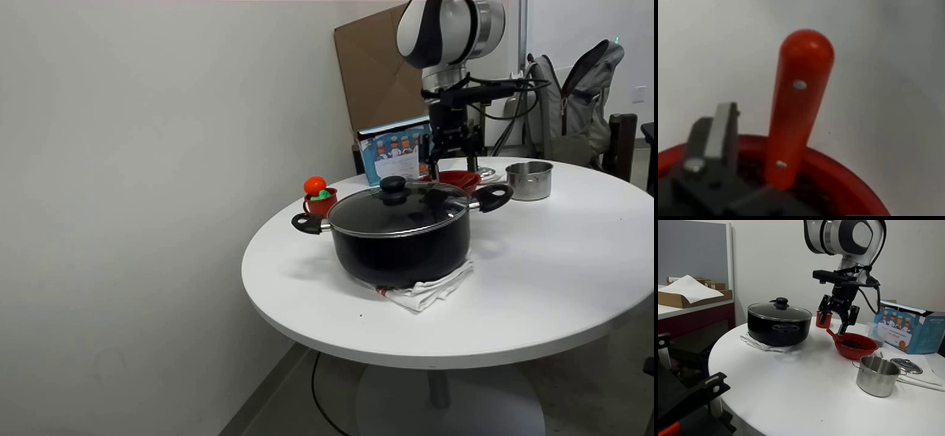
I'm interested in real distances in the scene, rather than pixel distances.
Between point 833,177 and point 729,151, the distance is 5 in.
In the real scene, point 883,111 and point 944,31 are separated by 2 in, point to point.
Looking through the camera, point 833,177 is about 9 in away.
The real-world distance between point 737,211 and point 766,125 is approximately 6 in.
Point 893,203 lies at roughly 11 in from the camera.
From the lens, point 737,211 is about 4 in away.
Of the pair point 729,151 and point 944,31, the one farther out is point 944,31.
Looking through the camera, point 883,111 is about 10 in away.
